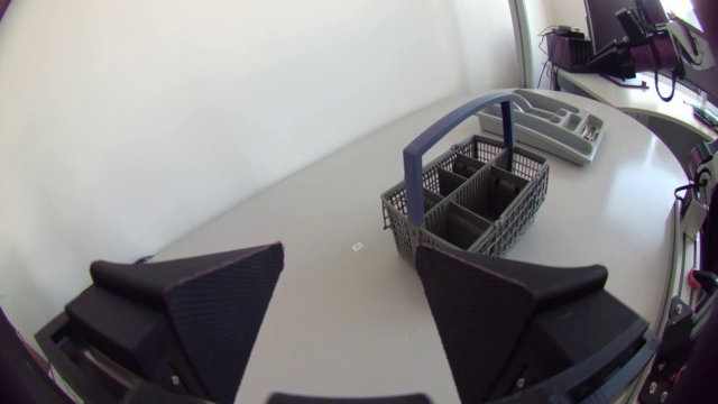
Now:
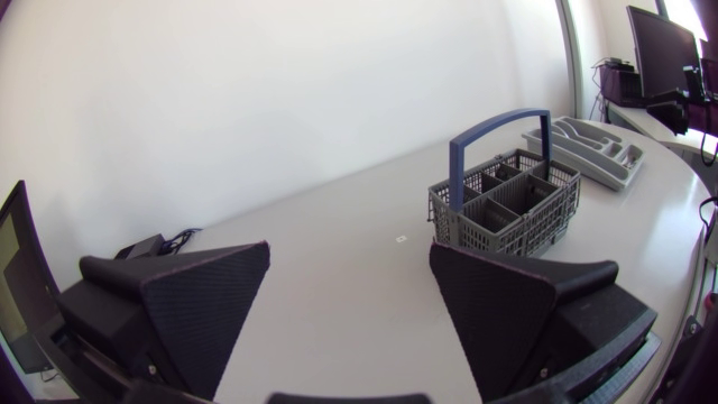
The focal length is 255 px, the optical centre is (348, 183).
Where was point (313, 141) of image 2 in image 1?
[250, 145]
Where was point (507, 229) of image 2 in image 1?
[479, 242]
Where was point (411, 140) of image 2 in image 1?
[354, 129]
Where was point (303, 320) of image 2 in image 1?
[273, 352]
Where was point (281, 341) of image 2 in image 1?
[257, 378]
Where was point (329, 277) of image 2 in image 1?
[289, 300]
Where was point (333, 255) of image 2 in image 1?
[289, 273]
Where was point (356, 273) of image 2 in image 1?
[317, 292]
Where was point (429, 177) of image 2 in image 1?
[379, 173]
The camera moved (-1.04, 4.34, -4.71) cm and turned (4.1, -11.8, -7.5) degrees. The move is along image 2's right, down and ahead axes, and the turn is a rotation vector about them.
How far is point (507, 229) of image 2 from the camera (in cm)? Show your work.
Match in image 1: (479, 242)
Lens distortion: too large to triangulate
Depth by eye ≈ 24.2 cm
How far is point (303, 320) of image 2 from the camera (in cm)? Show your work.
Match in image 1: (273, 352)
Lens distortion: too large to triangulate
Depth by eye ≈ 34.6 cm
